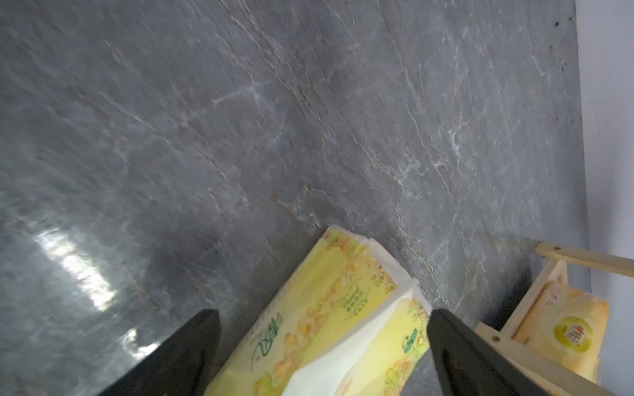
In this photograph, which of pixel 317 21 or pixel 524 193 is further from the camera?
pixel 524 193

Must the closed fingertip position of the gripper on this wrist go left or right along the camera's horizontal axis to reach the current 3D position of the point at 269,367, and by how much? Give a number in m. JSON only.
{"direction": "left", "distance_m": 0.022}

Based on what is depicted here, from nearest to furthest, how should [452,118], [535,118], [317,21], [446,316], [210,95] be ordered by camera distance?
[446,316] → [210,95] → [317,21] → [452,118] → [535,118]

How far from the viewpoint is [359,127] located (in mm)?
153

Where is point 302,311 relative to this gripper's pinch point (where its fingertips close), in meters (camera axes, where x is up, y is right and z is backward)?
(-0.002, -0.008, -0.011)

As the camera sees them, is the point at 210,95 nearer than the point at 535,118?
Yes

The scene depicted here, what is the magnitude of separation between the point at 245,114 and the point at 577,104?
48.7 centimetres

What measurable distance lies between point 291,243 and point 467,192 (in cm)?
18.2

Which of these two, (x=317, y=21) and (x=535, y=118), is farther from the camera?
(x=535, y=118)

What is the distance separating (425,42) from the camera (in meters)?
0.17

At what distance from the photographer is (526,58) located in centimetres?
25.3

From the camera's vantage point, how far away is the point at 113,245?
0.10 m

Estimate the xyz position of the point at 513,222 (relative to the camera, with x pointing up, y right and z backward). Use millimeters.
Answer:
(-31, 232, -266)

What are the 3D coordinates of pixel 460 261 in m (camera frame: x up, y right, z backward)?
(-0.061, 0.139, -0.220)

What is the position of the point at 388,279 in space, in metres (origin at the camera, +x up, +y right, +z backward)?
(-0.038, 0.033, -0.107)

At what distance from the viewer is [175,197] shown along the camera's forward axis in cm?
10.6

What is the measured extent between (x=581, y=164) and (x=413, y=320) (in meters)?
0.46

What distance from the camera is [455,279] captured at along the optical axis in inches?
8.59

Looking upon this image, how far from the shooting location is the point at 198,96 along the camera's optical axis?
108 millimetres

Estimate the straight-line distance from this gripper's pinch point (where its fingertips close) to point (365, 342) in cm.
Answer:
3.2

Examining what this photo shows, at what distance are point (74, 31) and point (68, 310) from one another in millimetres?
106

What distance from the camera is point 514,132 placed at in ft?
0.82

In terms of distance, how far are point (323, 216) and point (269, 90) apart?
0.252 ft

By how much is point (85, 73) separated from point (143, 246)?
0.07 meters

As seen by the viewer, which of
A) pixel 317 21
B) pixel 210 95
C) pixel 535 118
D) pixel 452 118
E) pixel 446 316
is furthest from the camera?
pixel 535 118

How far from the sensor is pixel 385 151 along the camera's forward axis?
6.49 inches

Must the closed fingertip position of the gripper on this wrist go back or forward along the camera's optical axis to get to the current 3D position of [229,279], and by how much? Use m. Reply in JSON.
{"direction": "forward", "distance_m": 0.025}
